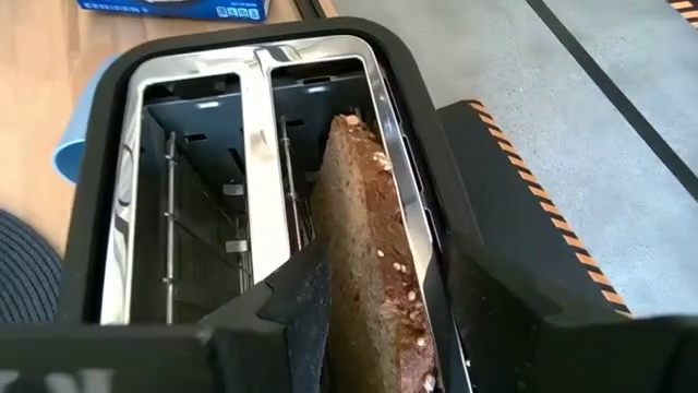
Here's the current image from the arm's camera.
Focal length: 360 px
If the brown toast slice @ (382,345) were knocked directly away from the light-blue cup @ (67,158), would it slide toward the left or right edge of the picture? Answer: right
Which of the brown toast slice @ (382,345) or the light-blue cup @ (67,158) would come nearer the other if slid leftward in the camera's view? Answer: the brown toast slice
